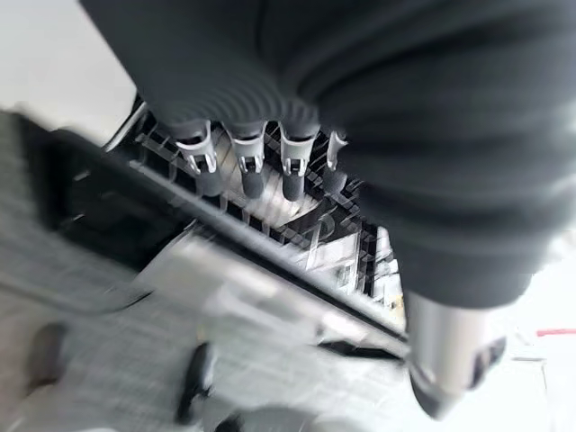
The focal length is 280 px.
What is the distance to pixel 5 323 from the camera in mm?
549

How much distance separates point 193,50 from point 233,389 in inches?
35.17

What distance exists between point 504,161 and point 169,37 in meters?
0.08

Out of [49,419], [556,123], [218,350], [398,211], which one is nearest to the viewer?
[556,123]

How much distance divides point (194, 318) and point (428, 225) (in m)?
0.81

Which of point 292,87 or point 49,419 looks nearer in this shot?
point 292,87

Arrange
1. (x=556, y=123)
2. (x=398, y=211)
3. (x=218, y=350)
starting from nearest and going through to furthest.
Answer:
(x=556, y=123) < (x=398, y=211) < (x=218, y=350)

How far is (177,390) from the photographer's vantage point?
714 mm

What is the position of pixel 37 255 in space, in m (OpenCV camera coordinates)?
(-0.546, 0.050, 0.599)

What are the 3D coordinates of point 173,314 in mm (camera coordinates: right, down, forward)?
(-317, 218, 743)

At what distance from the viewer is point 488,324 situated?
2.73 inches

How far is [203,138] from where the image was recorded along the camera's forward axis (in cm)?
13.3

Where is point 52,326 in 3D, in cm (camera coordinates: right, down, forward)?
(-50.7, 19.9, 59.2)

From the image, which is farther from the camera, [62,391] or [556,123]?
[62,391]

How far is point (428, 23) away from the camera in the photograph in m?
0.04

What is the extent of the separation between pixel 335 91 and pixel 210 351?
0.84 meters

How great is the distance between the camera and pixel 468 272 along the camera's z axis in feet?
0.22

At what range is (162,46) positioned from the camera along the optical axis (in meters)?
0.07

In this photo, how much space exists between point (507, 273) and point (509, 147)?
30mm

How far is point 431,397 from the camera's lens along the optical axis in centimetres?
10.6

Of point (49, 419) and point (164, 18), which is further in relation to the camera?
point (49, 419)

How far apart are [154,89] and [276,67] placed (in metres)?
0.04

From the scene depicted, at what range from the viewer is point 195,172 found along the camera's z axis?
6.27 inches
